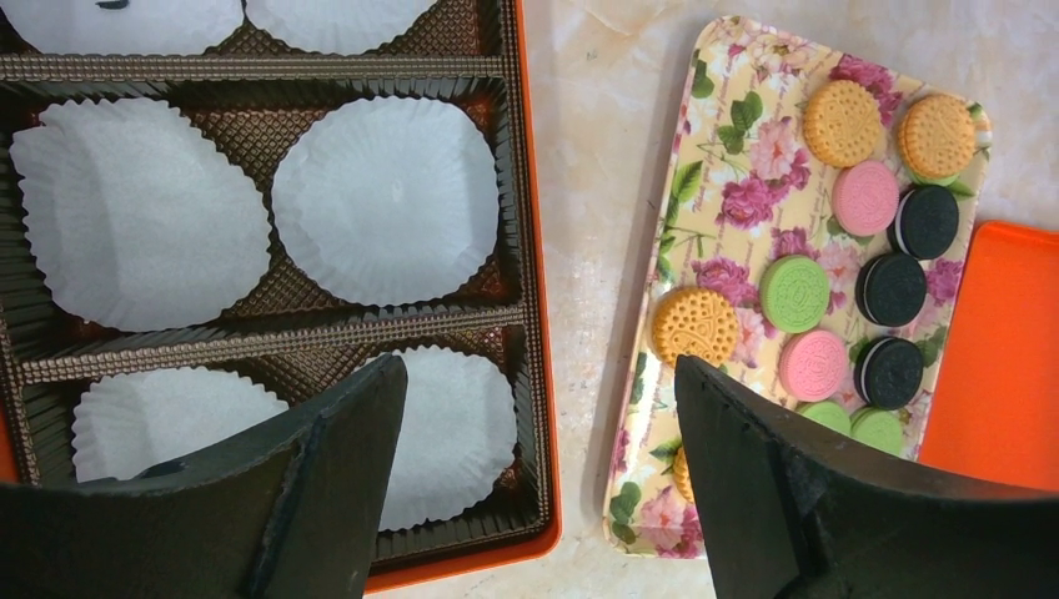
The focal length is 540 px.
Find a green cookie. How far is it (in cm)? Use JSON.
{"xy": [796, 287], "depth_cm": 31.0}
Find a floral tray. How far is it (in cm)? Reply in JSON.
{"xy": [744, 215], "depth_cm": 30.7}
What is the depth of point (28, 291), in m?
0.199
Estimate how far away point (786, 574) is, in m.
0.083
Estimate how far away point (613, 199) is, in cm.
29.0
